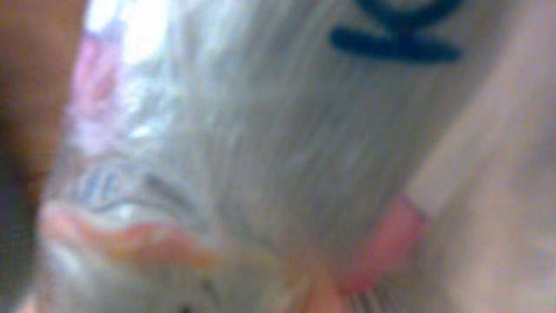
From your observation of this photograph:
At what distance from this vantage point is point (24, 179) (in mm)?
167

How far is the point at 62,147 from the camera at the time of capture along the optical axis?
0.530 ft

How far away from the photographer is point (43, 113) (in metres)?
0.155

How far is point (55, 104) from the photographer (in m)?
0.154

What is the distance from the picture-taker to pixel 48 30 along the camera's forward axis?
14.1 centimetres

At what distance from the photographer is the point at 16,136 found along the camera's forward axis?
0.524 ft

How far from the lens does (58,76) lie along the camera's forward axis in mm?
148
